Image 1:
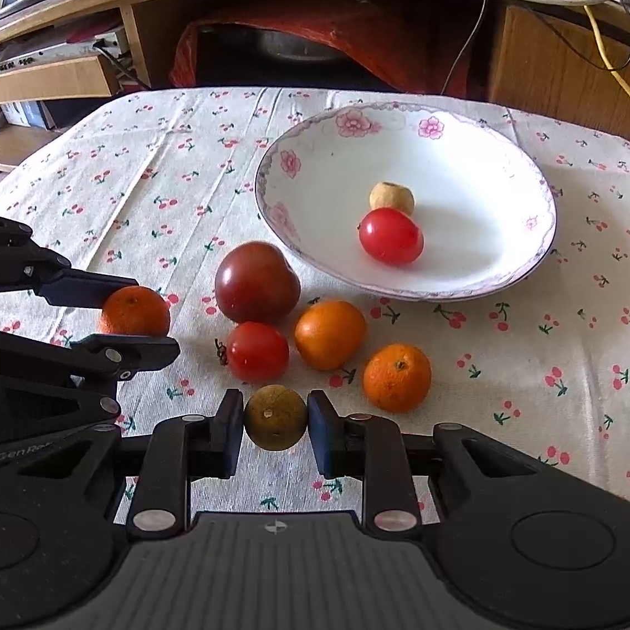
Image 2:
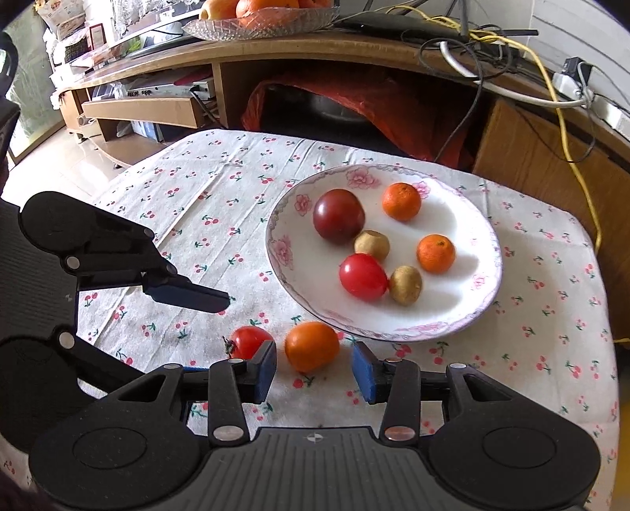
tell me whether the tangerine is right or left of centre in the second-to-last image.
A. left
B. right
A. left
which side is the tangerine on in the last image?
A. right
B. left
A. right
